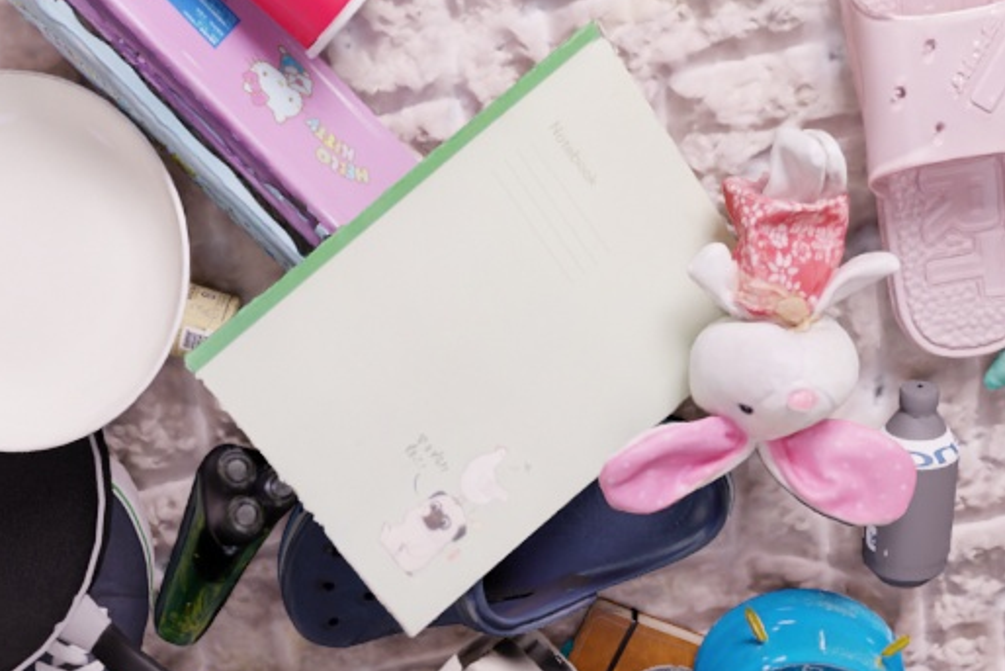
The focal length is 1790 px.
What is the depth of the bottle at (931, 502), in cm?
93.7
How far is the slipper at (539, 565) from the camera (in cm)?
94.1
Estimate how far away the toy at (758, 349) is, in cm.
86.4
